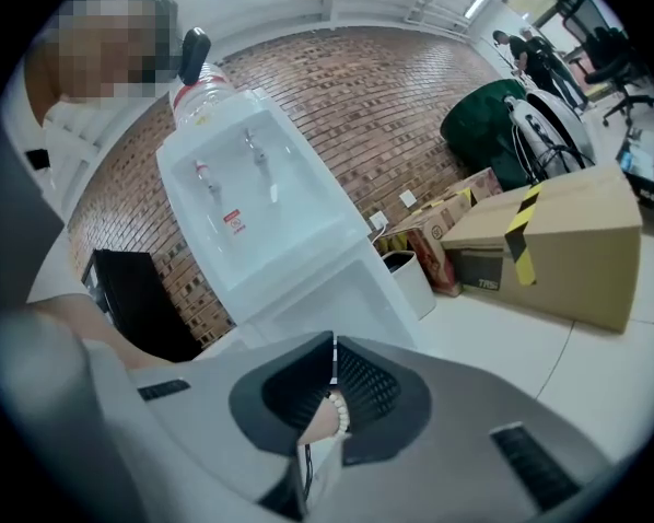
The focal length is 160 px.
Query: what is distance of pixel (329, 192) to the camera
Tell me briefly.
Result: I'd say 27.7 cm.
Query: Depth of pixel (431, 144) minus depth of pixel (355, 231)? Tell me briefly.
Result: That's about 61.0 cm.
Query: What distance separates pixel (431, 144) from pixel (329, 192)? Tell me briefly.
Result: Best guess: 119.1 cm.
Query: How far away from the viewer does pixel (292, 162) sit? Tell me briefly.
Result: Depth: 26.7 cm.
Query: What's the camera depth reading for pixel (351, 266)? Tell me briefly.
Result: Somewhere near 31.7 cm.
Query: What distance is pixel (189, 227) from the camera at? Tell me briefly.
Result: Depth: 24.3 cm.
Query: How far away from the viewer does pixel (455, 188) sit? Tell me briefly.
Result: The depth is 64.5 cm.
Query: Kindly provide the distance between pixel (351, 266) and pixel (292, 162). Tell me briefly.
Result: Around 22.5 cm.
